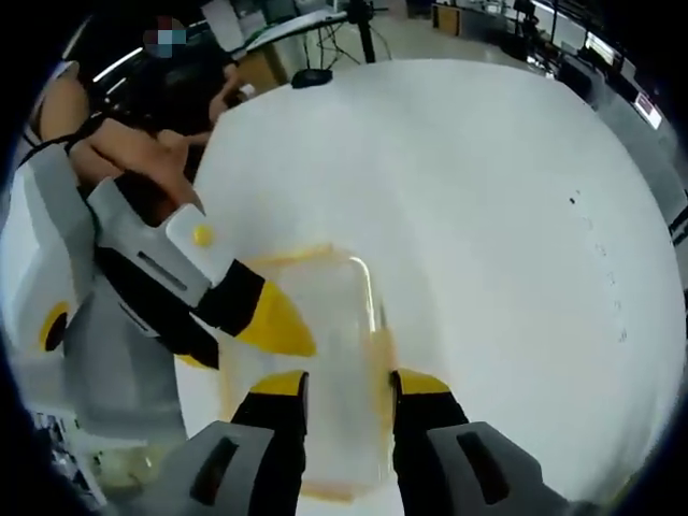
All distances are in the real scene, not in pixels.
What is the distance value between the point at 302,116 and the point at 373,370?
40.2 centimetres

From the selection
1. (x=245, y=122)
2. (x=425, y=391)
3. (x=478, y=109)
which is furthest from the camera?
(x=245, y=122)

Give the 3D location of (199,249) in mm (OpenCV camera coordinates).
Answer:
(-51, -5, 66)

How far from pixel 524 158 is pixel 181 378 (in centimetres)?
56.8

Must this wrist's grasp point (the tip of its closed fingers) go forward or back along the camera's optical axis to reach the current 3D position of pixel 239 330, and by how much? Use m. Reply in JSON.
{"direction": "back", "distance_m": 0.047}

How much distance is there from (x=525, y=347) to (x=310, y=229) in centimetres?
25.9

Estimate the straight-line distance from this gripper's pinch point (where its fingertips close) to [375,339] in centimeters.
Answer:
6.9

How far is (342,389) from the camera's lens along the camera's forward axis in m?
0.183

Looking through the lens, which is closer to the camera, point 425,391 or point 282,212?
point 425,391

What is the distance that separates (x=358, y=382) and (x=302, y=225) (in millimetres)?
174

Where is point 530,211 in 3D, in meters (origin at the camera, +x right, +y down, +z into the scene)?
(0.221, -0.063, 0.204)

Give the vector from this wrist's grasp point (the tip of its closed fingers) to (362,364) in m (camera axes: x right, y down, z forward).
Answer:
(0.002, 0.035, 0.060)

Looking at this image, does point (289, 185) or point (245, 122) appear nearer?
point (289, 185)

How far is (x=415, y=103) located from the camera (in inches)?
11.95

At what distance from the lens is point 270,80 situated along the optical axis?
1.232 m

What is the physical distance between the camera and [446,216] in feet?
0.728

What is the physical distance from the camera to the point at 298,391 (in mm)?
81

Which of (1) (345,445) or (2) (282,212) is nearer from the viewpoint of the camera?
(1) (345,445)

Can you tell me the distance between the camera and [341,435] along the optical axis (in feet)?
0.545

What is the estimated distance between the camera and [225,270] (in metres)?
0.074

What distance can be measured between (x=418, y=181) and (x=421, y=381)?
0.222m

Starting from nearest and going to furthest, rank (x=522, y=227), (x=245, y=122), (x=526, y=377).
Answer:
(x=526, y=377), (x=522, y=227), (x=245, y=122)

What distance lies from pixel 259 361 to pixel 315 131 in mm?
329

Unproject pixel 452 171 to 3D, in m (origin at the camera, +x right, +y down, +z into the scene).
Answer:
(0.128, -0.113, 0.241)

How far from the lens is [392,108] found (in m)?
0.306

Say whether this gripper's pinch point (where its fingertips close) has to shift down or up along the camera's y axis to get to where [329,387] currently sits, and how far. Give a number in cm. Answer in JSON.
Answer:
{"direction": "down", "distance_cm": 5.8}

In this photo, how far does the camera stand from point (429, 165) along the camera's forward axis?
0.820ft
